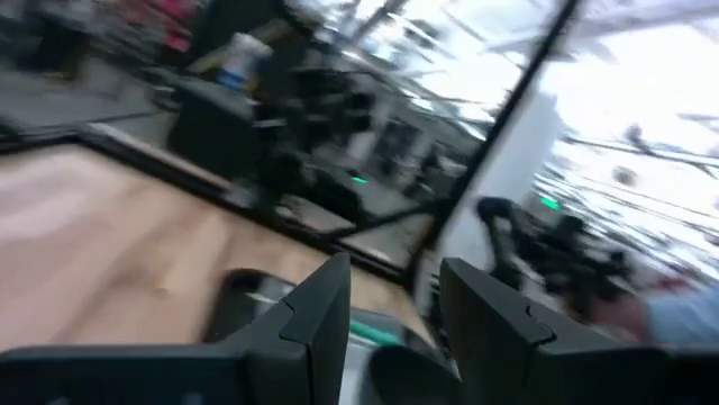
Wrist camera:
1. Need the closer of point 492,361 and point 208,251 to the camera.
point 492,361
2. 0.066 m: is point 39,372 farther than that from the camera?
Nope
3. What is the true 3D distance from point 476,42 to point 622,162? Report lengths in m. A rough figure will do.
1.8
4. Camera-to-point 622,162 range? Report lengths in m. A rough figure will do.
3.4
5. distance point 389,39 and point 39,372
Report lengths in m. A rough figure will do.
4.0
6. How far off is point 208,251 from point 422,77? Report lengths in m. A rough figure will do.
3.5
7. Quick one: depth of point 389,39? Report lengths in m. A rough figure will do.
3.6
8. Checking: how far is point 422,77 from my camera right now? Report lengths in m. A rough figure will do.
3.7
